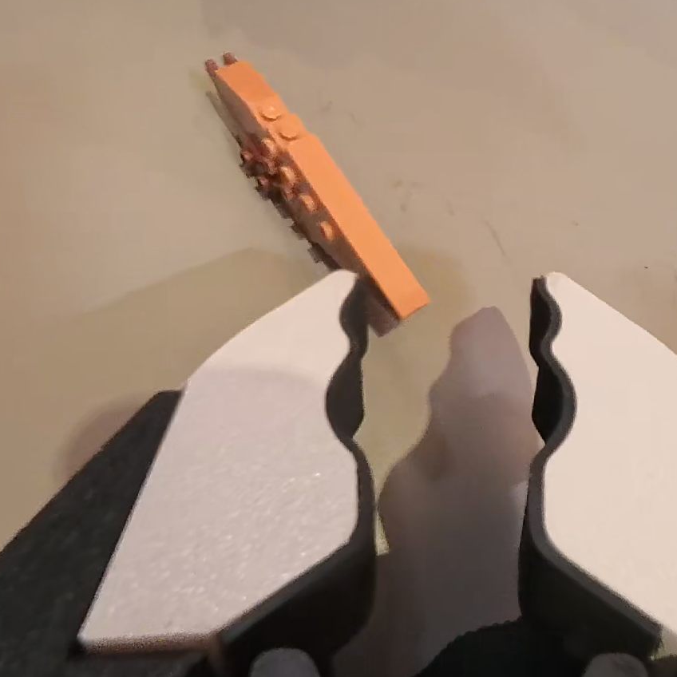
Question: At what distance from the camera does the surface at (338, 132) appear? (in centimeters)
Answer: 18.7 cm

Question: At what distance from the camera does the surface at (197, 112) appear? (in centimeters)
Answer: 18.7 cm

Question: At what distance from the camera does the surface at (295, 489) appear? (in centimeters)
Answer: 8.0 cm

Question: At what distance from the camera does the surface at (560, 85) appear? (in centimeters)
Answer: 19.5 cm

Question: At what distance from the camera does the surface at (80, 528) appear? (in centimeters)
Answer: 7.9 cm

